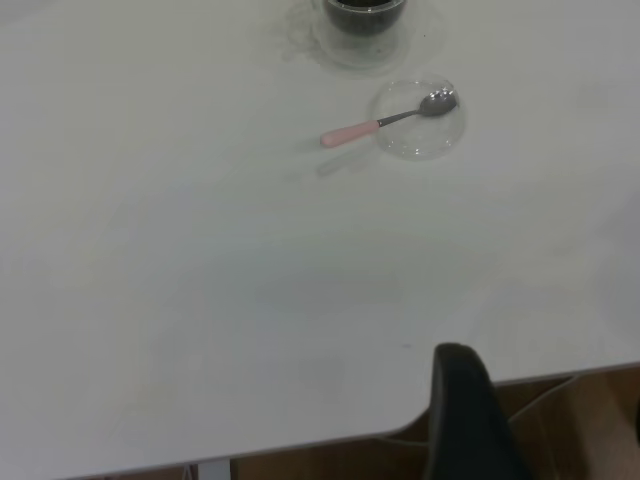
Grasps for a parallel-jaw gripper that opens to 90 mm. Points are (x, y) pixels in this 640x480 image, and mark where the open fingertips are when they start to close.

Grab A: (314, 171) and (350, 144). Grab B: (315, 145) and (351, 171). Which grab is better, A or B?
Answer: B

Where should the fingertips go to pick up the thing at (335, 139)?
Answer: [[328, 129], [373, 164]]

